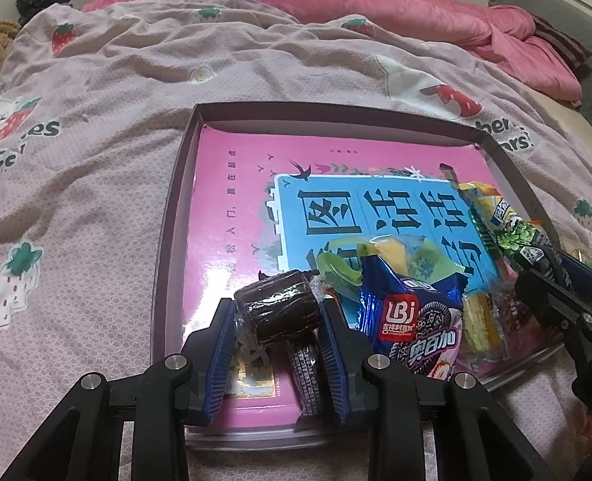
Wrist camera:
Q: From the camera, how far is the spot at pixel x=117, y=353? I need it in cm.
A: approx. 11.8 cm
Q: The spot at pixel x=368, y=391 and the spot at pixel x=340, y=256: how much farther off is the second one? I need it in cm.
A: approx. 7.5 cm
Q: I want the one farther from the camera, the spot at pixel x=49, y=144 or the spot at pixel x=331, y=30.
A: the spot at pixel x=331, y=30
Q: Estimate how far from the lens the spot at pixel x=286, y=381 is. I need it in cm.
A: approx. 12.9 cm
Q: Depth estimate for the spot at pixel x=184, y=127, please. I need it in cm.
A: approx. 22.3 cm
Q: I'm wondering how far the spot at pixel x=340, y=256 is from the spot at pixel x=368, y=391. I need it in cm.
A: approx. 8.2 cm
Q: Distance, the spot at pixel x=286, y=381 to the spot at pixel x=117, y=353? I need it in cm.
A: approx. 8.7 cm
